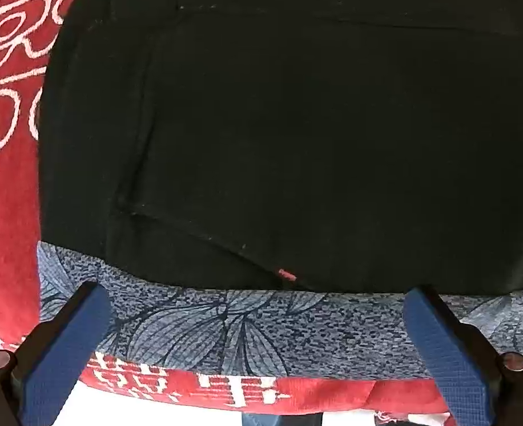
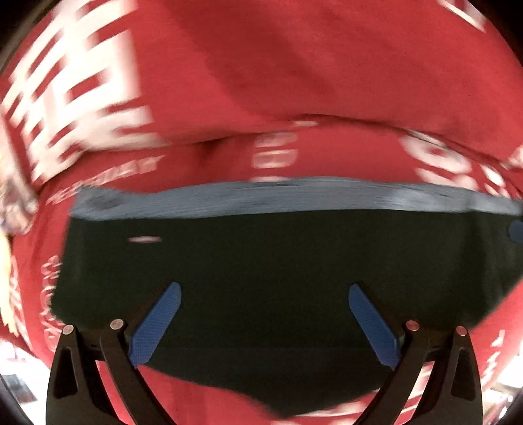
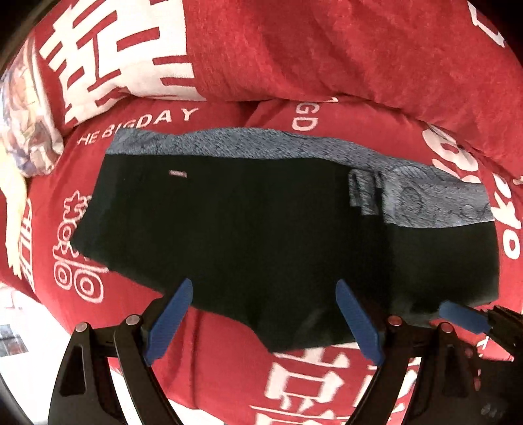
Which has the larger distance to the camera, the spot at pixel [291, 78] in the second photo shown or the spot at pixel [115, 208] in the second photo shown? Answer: The spot at pixel [115, 208] in the second photo shown
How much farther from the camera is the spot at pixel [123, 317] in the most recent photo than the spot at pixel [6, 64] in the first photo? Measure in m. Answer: 0.028 meters
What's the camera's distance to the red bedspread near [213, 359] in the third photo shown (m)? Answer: 0.189 meters
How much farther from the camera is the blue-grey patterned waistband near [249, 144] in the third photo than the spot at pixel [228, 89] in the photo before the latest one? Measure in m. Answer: 0.057 meters
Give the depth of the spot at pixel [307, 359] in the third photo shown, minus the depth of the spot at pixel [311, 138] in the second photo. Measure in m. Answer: -0.041 meters
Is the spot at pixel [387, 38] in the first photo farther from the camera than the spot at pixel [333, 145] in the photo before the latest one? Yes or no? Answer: No
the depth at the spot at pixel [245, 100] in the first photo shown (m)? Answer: 0.147 meters
